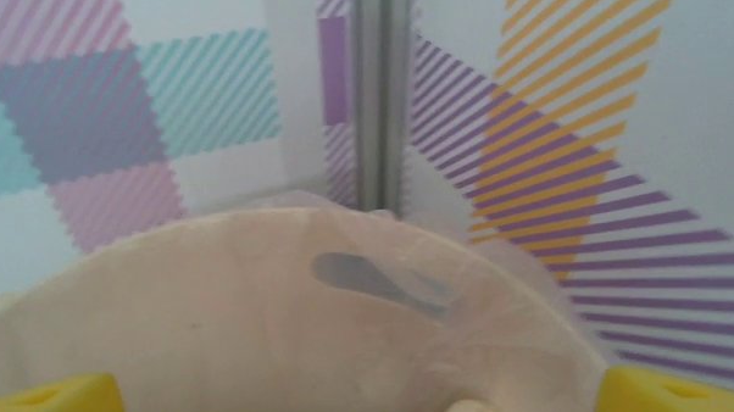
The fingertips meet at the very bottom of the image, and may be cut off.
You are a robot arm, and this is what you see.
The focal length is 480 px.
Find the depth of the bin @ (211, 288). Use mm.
About 249 mm
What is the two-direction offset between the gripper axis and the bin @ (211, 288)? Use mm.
Left 74 mm and down 72 mm
